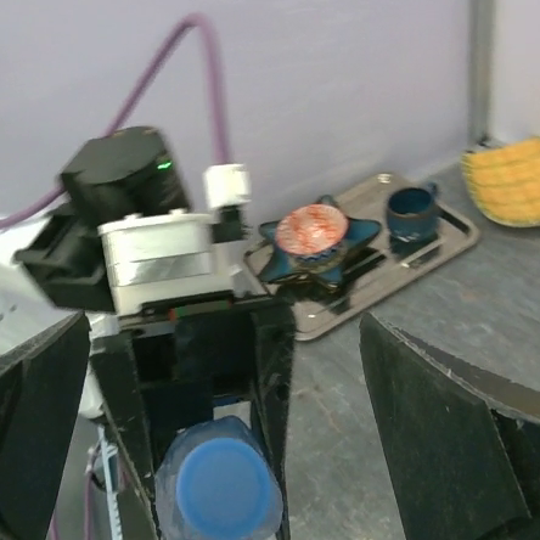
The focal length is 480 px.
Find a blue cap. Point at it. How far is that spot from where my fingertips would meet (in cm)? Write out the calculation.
Where the fingertips would meet: at (225, 325), depth ≈ 14.9 cm
Blue cap: at (224, 479), depth ≈ 16.6 cm
Ahead = object depth - fingertip depth = 16.6 - 14.9 = 1.7 cm
Right of the fingertips ≈ -0.1 cm
Down from the fingertips ≈ 5.7 cm
Total distance = sqrt(ahead^2 + right^2 + down^2) = sqrt(1.7^2 + (-0.1)^2 + 5.7^2) = 5.9 cm
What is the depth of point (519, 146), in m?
0.817
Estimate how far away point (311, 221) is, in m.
0.815
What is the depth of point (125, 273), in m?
0.198
